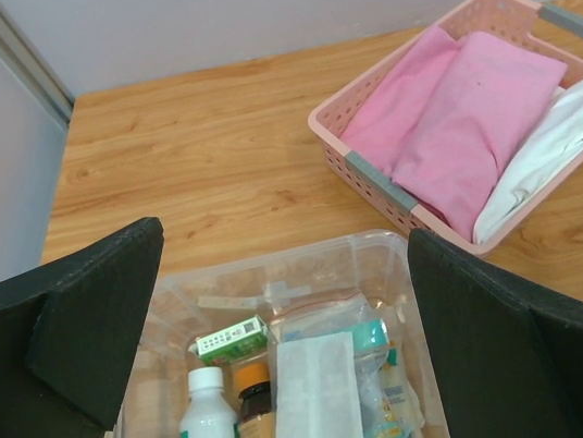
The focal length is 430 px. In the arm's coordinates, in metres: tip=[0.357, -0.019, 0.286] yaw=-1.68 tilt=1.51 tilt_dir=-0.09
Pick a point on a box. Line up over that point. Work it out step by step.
Box: at (199, 302)
Where the gripper would land: (329, 372)
Error right in the image ≈ -0.104 m
Error up in the image ≈ 0.051 m
Image right, in the arm's axes = (cos(yaw), sin(yaw)) = (cos(-1.68), sin(-1.68)) = (-0.109, -0.994)
Image up, in the arm's axes = (-sin(yaw), cos(yaw)) = (0.994, -0.109)
Move = error right × image right + error up × image up = -0.104 × (-0.109, -0.994) + 0.051 × (0.994, -0.109) = (0.062, 0.098) m
Target = tip + move = (0.357, -0.019) + (0.062, 0.098) = (0.419, 0.079) m
Length of the move = √(0.062² + 0.098²) = 0.116 m
Already lined up (within 0.02 m)? 0.116 ≥ 0.02, so no
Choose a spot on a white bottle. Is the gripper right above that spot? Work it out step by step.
White bottle: at (209, 418)
Where the gripper would land: (329, 372)
Error right in the image ≈ -0.094 m
Error up in the image ≈ -0.030 m
Image right, in the arm's axes = (cos(yaw), sin(yaw)) = (cos(-1.68), sin(-1.68)) = (-0.109, -0.994)
Image up, in the arm's axes = (-sin(yaw), cos(yaw)) = (0.994, -0.109)
Move = error right × image right + error up × image up = -0.094 × (-0.109, -0.994) + (-0.030) × (0.994, -0.109) = (-0.020, 0.097) m
Target = tip + move = (0.357, -0.019) + (-0.020, 0.097) = (0.337, 0.078) m
Length of the move = √((-0.020)² + 0.097²) = 0.099 m
Lined up (within 0.02 m)? 0.099 ≥ 0.02, so no
